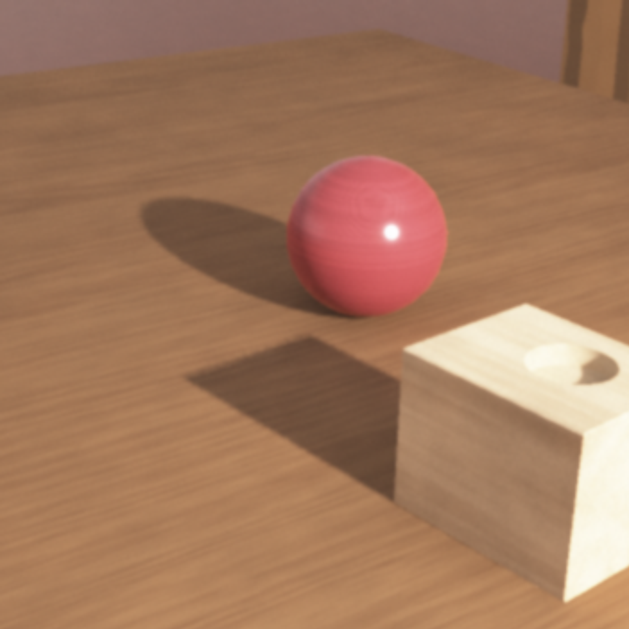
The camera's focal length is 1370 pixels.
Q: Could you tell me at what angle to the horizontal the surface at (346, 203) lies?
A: around 48°
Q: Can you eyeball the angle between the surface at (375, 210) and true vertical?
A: around 39°
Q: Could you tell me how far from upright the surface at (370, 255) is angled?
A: around 8°
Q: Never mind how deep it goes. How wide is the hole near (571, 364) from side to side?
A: around 1.0 inches
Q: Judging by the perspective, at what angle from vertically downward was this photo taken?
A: around 66°
